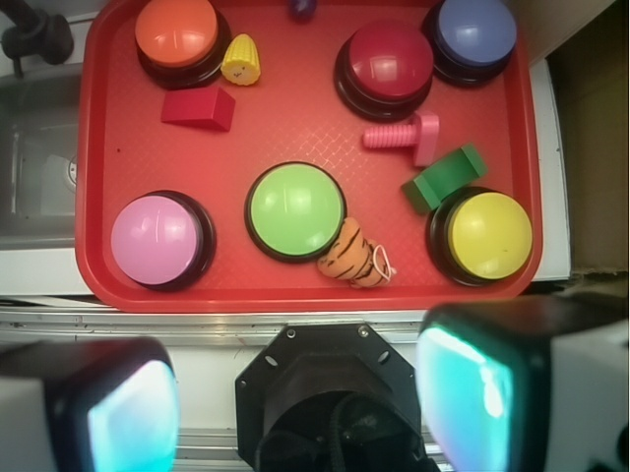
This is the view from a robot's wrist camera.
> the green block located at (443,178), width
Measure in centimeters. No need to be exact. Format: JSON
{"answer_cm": 3}
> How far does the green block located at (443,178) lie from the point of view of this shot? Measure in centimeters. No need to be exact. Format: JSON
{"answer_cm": 28}
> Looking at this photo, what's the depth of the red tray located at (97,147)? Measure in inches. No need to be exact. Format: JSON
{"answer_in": 11}
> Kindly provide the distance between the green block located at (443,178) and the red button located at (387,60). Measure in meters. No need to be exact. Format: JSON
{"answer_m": 0.11}
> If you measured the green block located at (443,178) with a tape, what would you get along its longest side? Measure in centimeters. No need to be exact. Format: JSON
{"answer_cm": 7}
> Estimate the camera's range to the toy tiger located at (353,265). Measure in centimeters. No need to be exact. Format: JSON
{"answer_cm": 26}
